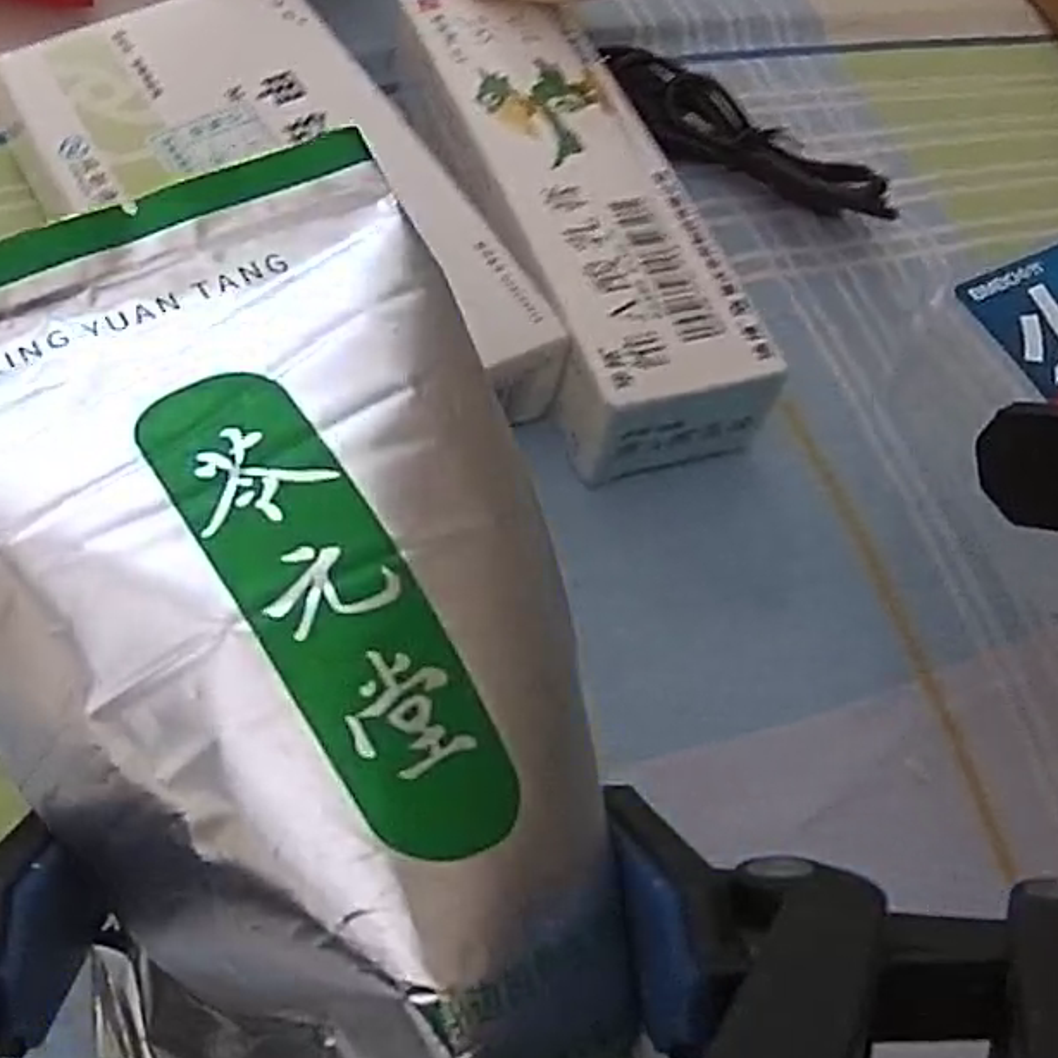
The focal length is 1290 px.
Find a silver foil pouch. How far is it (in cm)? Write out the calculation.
Position in the image: (204, 574)
Opposite edges: (25, 801), (563, 587)
Size in the image = √((563 - 25)² + (801 - 587)²) = 579 px
Actual size ≈ 5.9 cm
Depth = focal length · actual size / size in the image = 1290 · 5.9 / 579 = 13.1 cm
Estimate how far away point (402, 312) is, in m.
0.15
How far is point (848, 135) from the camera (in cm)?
31.0
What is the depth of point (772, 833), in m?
0.21
